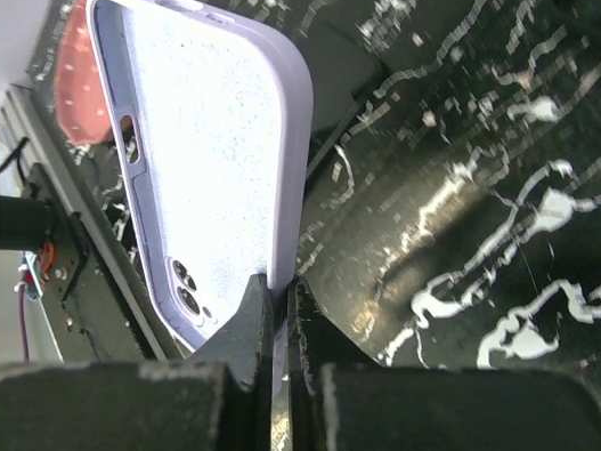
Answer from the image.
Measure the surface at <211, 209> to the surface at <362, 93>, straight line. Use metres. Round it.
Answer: 0.16 metres
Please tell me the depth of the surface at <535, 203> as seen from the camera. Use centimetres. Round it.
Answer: 21 centimetres
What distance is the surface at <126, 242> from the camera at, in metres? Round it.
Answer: 0.43 metres
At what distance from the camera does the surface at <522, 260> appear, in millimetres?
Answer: 213 millimetres
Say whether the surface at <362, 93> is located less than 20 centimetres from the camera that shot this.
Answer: nope
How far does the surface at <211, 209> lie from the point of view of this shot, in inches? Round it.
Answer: 6 inches
